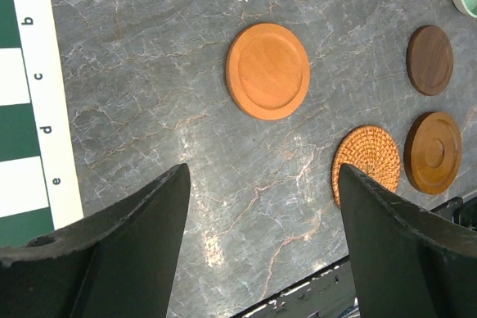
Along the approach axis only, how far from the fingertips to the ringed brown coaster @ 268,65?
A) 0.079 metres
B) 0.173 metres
B
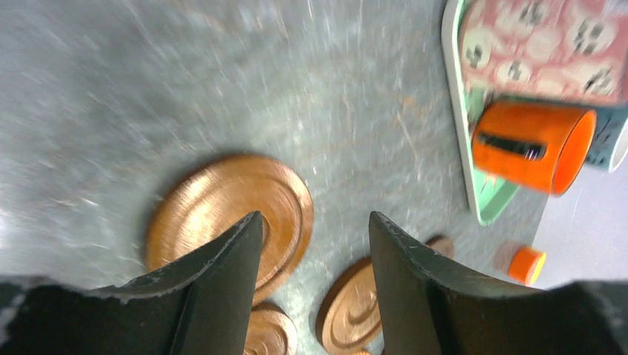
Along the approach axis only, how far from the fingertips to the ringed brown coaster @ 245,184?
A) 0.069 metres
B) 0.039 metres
B
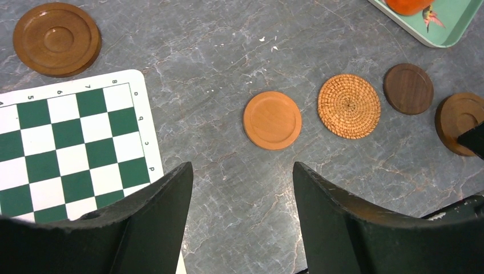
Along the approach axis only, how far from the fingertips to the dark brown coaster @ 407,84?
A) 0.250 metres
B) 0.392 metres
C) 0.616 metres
A
